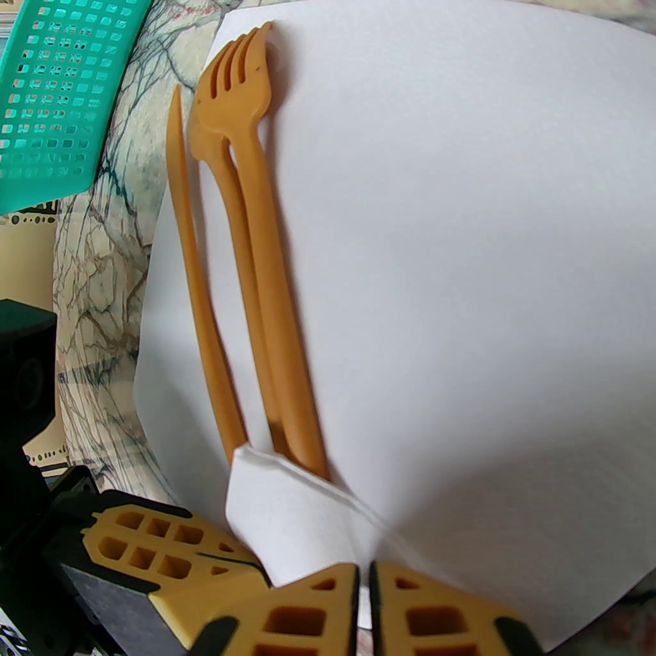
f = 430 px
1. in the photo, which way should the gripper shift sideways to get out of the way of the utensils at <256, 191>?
Right
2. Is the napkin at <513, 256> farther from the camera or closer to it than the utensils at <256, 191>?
Closer
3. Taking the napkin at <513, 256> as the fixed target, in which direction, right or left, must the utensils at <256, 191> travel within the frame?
Right
